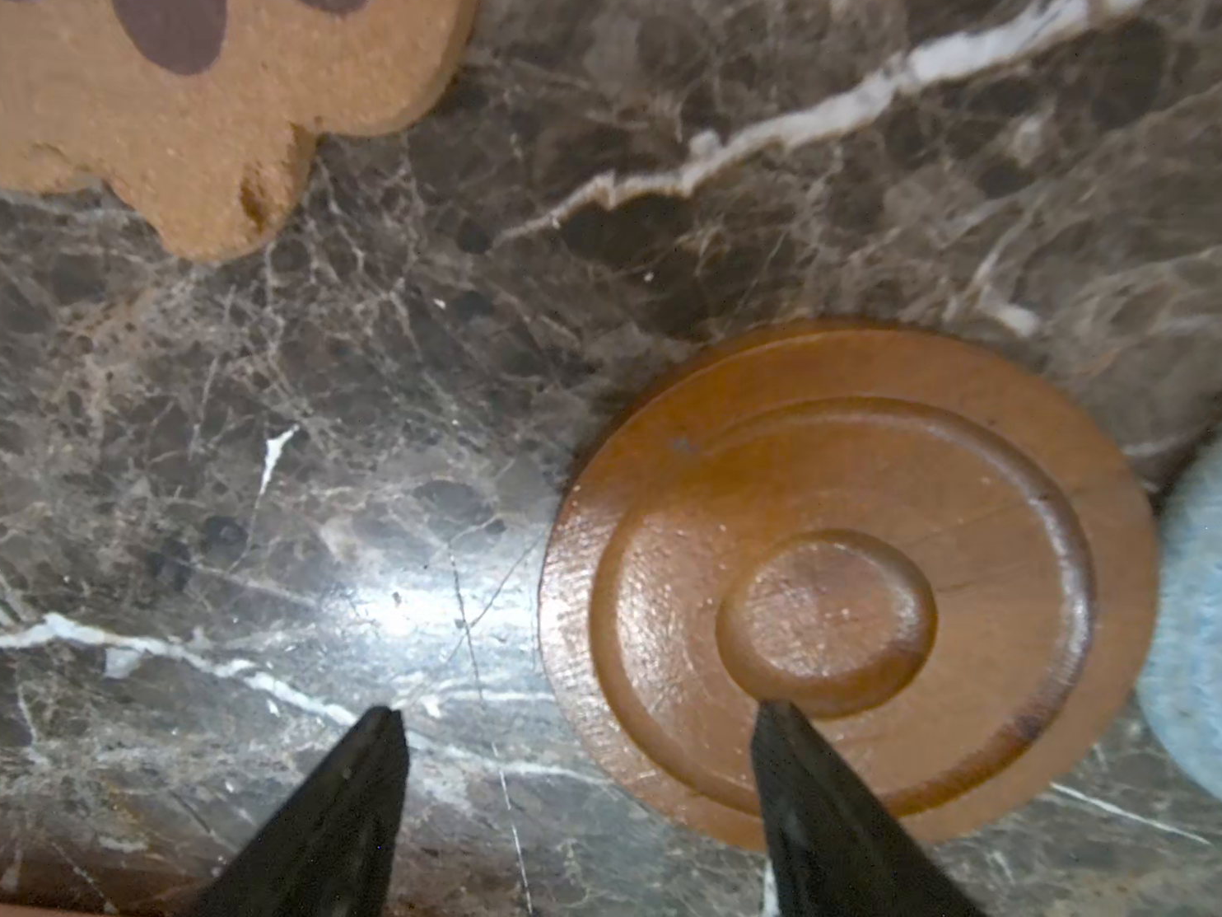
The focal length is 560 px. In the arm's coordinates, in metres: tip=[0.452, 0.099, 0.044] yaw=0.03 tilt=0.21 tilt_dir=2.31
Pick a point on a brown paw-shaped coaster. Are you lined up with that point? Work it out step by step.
Brown paw-shaped coaster: pixel (156, 60)
Spot straight below the gripper: (587, 654)
Error right in the image ≈ -0.070 m
Error up in the image ≈ 0.102 m
Image right, in the arm's axes = (cos(yaw), sin(yaw)) = (cos(0.03), sin(0.03)) = (1.000, 0.030)
Image up, in the arm's axes = (-sin(yaw), cos(yaw)) = (-0.030, 1.000)
Move = error right × image right + error up × image up = -0.070 × (1.000, 0.030) + 0.102 × (-0.030, 1.000) = (-0.073, 0.100) m
New position = tip + move = (0.452, 0.099) + (-0.073, 0.100) = (0.379, 0.199) m
Distance to move = √((-0.073)² + 0.100²) = 0.124 m
Lined up (within 0.02 m)? 0.124 ≥ 0.02, so no
